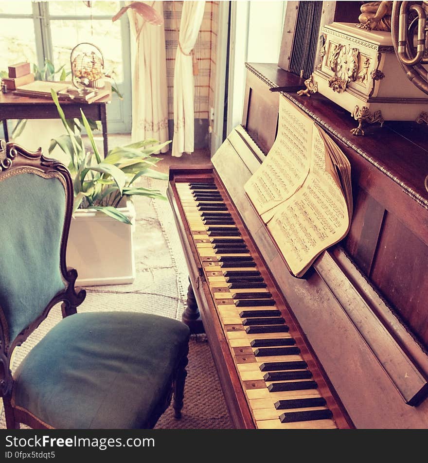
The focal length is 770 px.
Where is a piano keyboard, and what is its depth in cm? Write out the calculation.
Position in the image: (251, 318)
Edge pixels: (190, 182), (299, 427)
Size in pixels = √((299 - 190)² + (427 - 182)²) = 268 px
Physical size ≈ 70.6 cm
Distance from the camera = focal length × physical size / size in pixels = 770 × 70.6 / 268 = 202.8 cm
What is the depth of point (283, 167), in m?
2.23
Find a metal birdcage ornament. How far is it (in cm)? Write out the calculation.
Position in the image: (87, 66)
Edge pixels: (83, 42), (91, 89)
Size in pixels = √((91 - 83)² + (89 - 42)²) = 48 px
Physical size ≈ 24.7 cm
Distance from the camera = focal length × physical size / size in pixels = 770 × 24.7 / 48 = 396.2 cm
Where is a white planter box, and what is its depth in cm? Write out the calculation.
Position in the image: (101, 247)
Edge pixels: (98, 211), (104, 284)
Size in pixels = √((104 - 98)² + (284 - 211)²) = 73 px
Physical size ≈ 30.1 cm
Distance from the camera = focal length × physical size / size in pixels = 770 × 30.1 / 73 = 317.5 cm
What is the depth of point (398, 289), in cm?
178.5
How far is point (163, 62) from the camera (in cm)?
488.9
